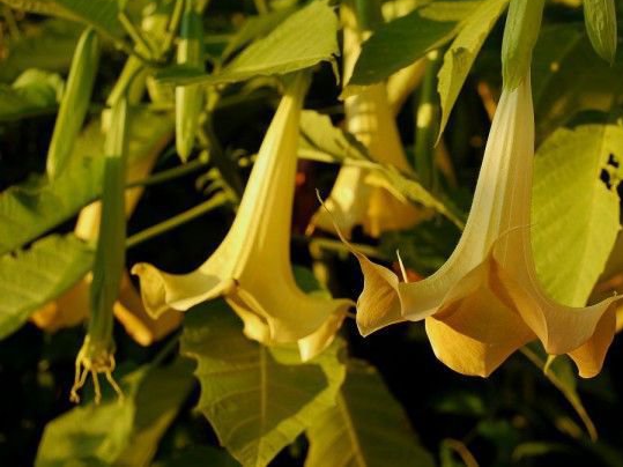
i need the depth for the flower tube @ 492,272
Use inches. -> 37.7
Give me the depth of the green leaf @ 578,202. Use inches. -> 47.1
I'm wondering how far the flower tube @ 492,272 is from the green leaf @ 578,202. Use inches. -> 10.0
